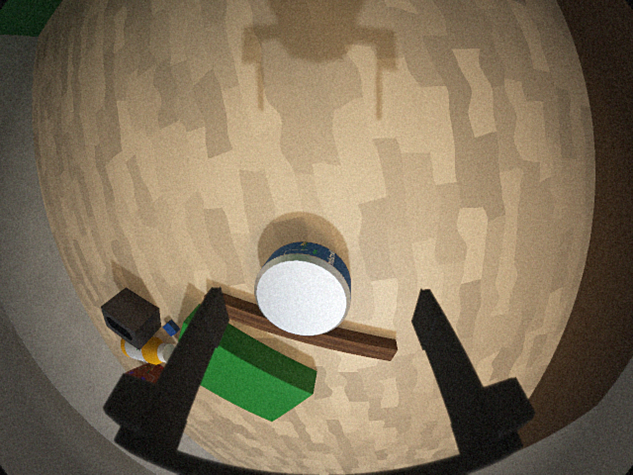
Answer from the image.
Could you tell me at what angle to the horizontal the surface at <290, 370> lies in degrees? 90 degrees
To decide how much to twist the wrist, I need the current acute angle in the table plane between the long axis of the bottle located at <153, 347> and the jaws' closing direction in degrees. 11 degrees
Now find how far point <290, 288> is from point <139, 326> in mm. 224 millimeters
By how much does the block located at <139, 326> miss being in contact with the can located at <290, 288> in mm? 183 millimeters
